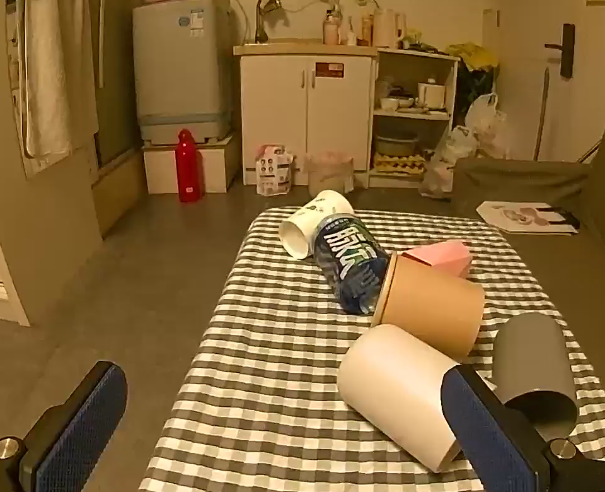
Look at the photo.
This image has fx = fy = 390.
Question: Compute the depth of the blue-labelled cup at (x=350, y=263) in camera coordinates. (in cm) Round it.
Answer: about 37cm

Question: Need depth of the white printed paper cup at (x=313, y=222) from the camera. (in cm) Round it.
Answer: about 47cm

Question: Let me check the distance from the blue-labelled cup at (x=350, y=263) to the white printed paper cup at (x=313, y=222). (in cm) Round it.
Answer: about 12cm

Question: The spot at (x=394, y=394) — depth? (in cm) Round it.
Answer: about 23cm

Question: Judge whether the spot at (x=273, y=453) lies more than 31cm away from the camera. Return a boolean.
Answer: false

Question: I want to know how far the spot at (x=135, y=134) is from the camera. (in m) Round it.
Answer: about 1.98m

